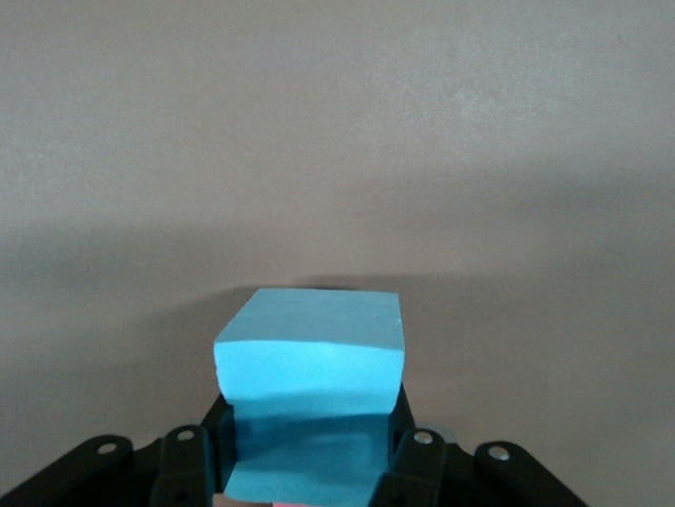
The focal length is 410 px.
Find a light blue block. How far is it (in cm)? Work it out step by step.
Pixel: (310, 358)
Edges: (224, 394), (396, 400)
Apparent size = √((396 − 224)² + (400 − 394)²) = 172 px
True size ≈ 5.5 cm
Depth = focal length × true size ÷ apparent size = 410 × 5.5 ÷ 172 = 13.1 cm
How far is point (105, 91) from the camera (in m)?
0.185
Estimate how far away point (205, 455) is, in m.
0.105
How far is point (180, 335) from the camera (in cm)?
21.2
